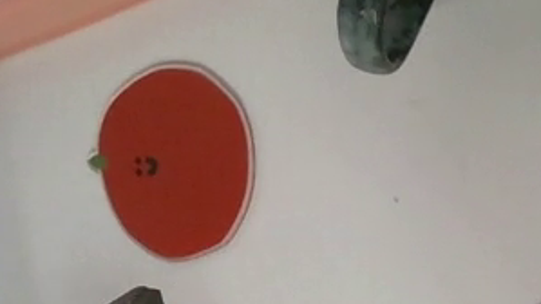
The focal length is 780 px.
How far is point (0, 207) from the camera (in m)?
0.386
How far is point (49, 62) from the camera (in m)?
0.374
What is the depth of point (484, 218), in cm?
31.7
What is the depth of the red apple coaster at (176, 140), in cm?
35.7
